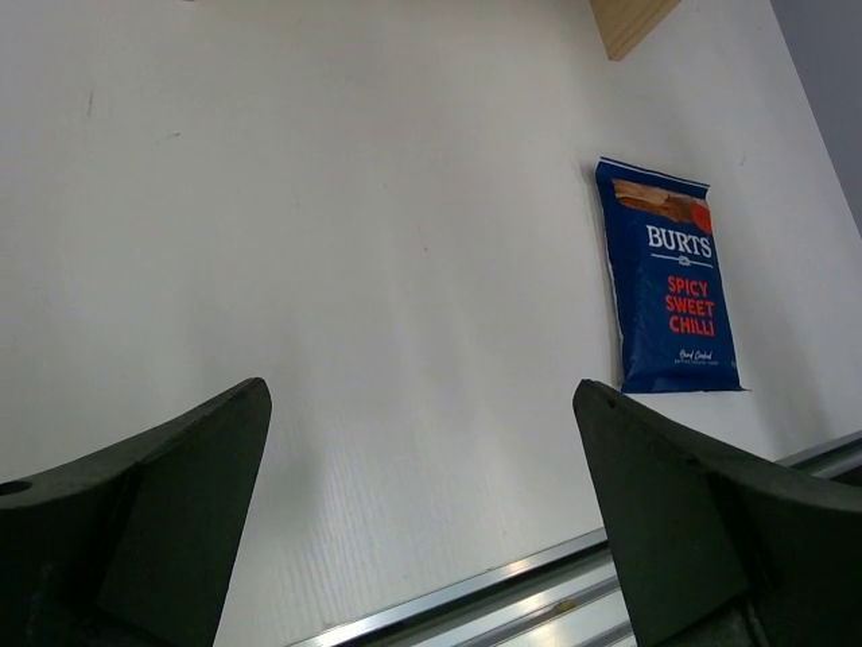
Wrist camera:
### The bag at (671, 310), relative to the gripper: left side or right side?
right

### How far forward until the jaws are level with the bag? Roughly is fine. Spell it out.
twenty centimetres

